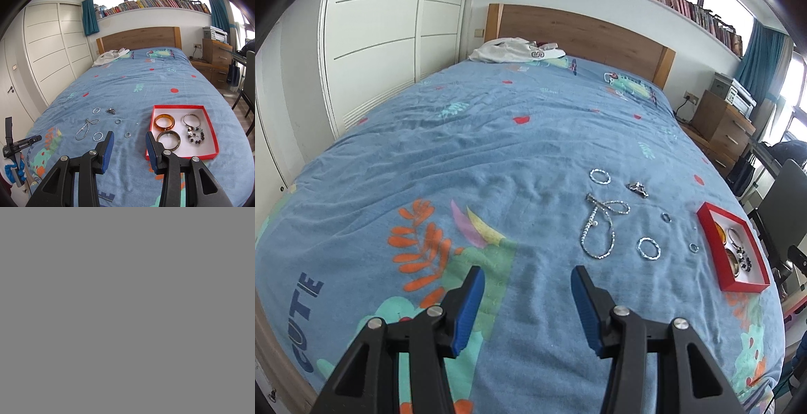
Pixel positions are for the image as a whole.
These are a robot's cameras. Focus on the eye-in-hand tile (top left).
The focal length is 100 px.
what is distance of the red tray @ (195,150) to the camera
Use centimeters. 22.1 cm.
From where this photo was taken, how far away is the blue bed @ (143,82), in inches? 23.6 in.
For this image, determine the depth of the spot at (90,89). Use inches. 26.3 in.
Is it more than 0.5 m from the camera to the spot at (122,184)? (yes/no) No.
